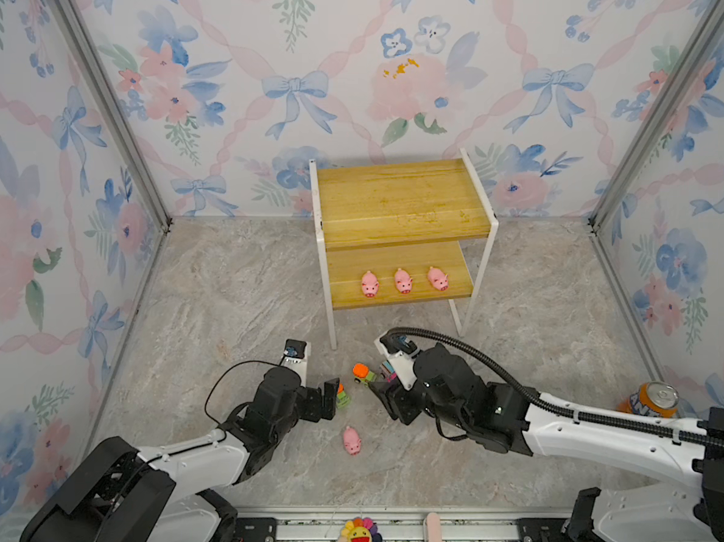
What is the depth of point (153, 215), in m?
1.208
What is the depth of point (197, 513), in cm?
61.4
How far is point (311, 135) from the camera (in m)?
1.058
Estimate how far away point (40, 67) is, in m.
0.788
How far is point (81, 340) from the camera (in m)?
0.902
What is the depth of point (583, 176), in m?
1.144
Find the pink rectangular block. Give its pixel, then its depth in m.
(434, 520), 0.753 m
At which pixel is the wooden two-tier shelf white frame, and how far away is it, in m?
(383, 220), 0.768 m
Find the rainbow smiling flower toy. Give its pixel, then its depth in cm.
(360, 541), 75.6 cm
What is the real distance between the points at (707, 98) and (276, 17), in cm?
84.8
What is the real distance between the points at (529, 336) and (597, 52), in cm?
59.8
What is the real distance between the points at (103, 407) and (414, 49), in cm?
97.6
